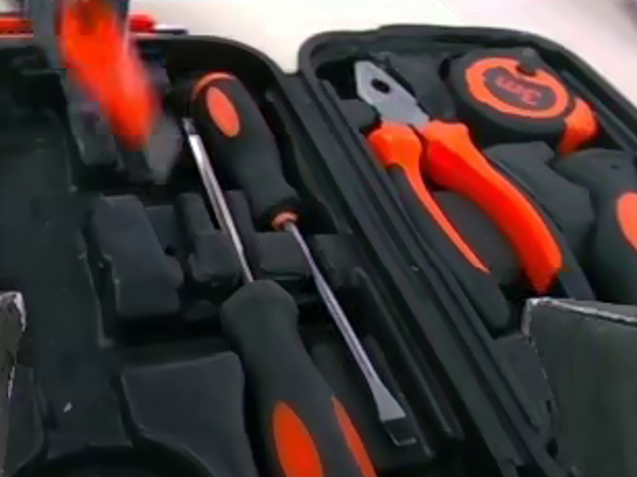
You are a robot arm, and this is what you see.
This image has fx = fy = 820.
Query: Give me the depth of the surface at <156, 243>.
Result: 25 cm.
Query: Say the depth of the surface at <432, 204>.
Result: 29 cm.
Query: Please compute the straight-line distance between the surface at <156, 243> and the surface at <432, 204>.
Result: 10 cm.
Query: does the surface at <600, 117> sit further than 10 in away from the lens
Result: Yep.
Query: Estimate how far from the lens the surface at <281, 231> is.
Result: 28 cm.
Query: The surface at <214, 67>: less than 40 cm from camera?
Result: Yep.
